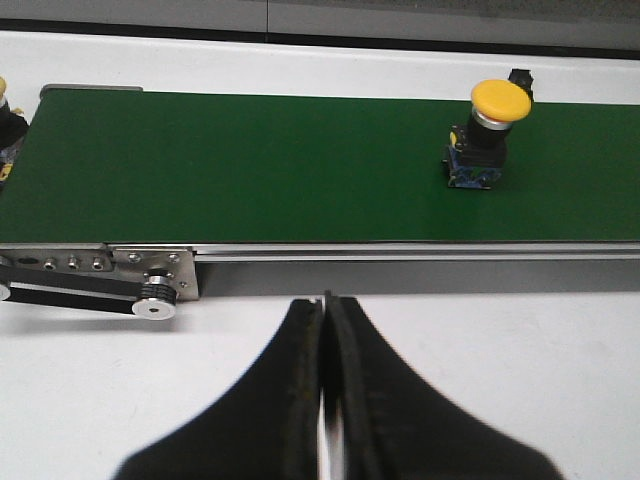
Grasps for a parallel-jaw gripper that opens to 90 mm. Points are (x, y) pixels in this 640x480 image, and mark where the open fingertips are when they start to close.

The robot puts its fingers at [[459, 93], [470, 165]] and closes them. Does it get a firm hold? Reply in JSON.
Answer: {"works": true}

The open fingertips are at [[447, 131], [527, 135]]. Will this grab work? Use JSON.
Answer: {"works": true}

